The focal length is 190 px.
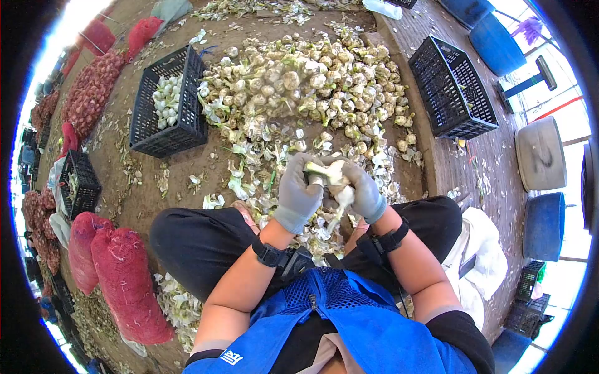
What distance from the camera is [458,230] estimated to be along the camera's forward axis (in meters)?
0.32

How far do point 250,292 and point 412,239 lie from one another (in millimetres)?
310

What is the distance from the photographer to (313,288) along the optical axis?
0.32 meters

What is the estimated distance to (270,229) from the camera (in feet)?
1.03

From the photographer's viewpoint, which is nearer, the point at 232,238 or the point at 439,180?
the point at 232,238

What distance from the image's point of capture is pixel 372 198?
1.006 ft

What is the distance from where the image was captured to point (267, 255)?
0.30 meters

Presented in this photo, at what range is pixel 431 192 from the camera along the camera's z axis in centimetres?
69.5

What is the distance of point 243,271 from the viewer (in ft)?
0.94

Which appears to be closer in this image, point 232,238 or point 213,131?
point 232,238

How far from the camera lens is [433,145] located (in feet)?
2.24

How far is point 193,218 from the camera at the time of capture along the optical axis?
326 millimetres

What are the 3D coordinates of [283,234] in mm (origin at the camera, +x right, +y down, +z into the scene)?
(-36, 77, 312)

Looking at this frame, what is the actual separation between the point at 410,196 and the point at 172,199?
42.08 inches

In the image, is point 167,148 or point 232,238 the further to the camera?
point 167,148

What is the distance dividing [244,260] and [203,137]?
611mm

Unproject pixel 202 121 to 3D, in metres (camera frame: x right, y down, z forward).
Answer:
(-0.441, -0.284, 0.700)

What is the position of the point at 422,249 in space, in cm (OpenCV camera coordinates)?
(21.6, 11.2, 29.2)

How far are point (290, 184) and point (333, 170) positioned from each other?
0.07 metres

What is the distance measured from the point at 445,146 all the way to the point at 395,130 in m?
0.26

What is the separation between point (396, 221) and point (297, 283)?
221 millimetres
